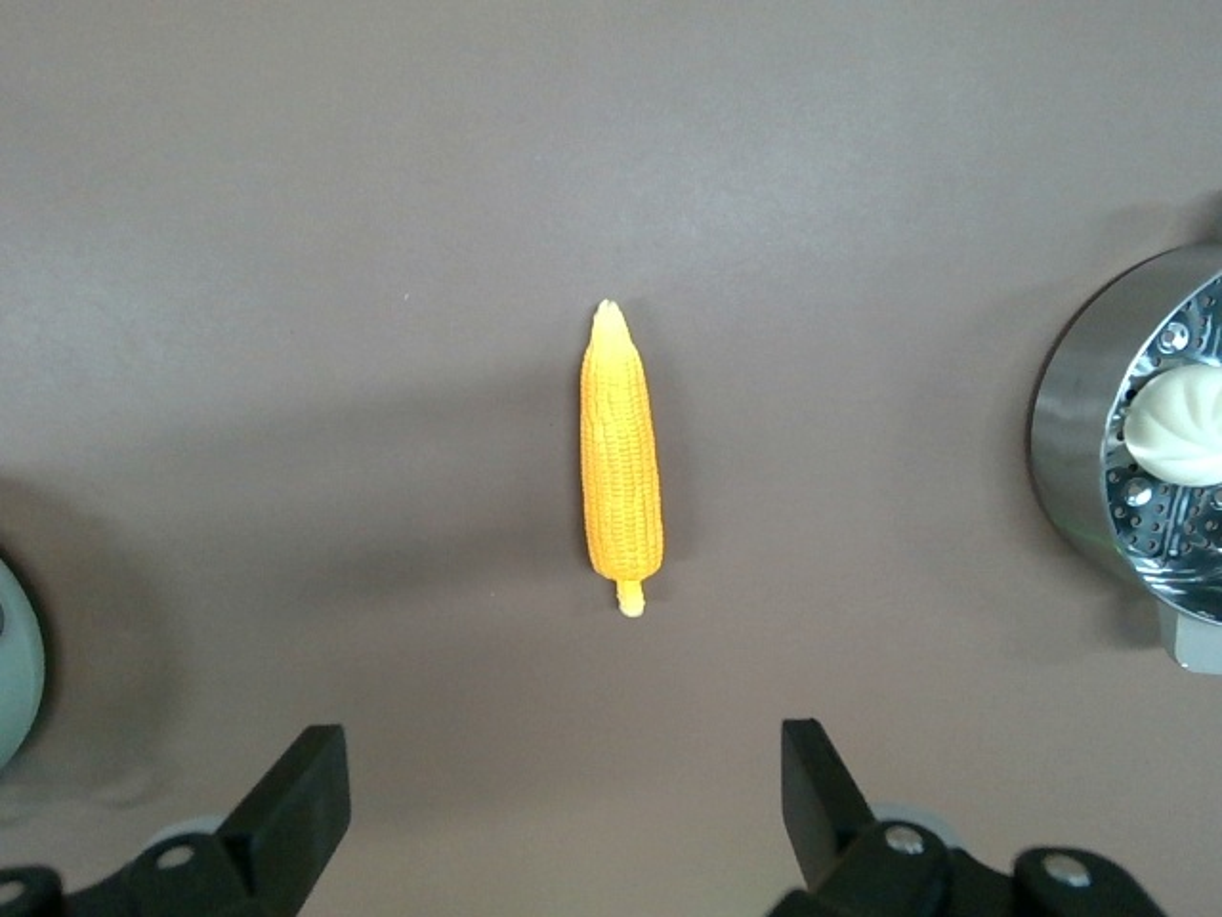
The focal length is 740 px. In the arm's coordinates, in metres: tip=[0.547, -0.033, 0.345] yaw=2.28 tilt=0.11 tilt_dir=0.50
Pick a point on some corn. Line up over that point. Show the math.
Corn: at (621, 491)
Spot straight below the gripper: (604, 445)
Error right in the image ≈ 0.010 m
Error up in the image ≈ -0.030 m
Image right, in the arm's axes = (cos(yaw), sin(yaw)) = (cos(2.28), sin(2.28)) = (-0.651, 0.759)
Image up, in the arm's axes = (-sin(yaw), cos(yaw)) = (-0.759, -0.651)
Move = error right * image right + error up * image up = 0.010 * (-0.651, 0.759) + (-0.030) * (-0.759, -0.651) = (0.016, 0.027) m
New position = tip + move = (0.547, -0.033) + (0.016, 0.027) = (0.563, -0.006) m
Distance to move = sqrt(0.016^2 + 0.027^2) = 0.031 m
Lined up to begin with (within 0.02 m)? 0.031 >= 0.02, so no
